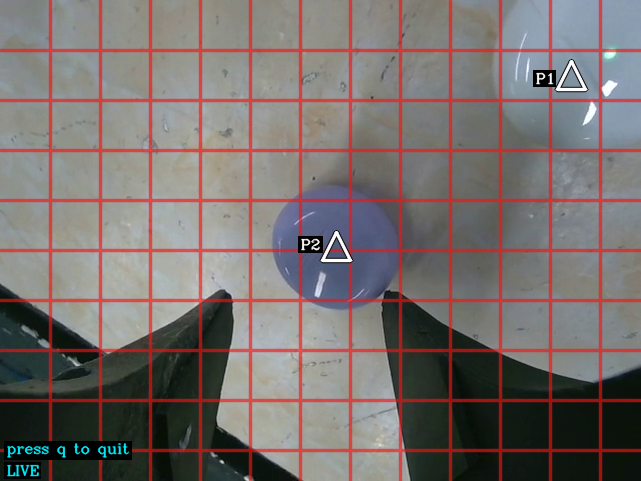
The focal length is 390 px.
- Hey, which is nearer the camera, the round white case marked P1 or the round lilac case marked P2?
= round white case
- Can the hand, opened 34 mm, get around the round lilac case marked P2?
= No.
